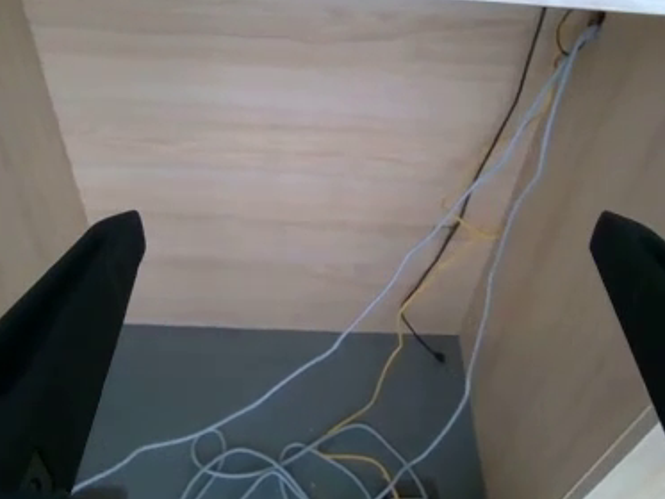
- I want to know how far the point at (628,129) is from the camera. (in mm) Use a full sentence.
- The range from the camera to the point at (628,129) is 691 mm.
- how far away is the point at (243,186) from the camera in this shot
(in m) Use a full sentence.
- The point at (243,186) appears at a camera distance of 1.007 m.
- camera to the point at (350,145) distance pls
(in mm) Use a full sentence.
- The z-distance from the camera to the point at (350,145) is 952 mm.
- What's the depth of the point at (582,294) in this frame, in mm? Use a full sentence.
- The estimated depth of the point at (582,294) from the camera is 779 mm.
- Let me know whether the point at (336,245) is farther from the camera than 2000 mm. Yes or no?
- no
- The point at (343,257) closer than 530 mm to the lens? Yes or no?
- no
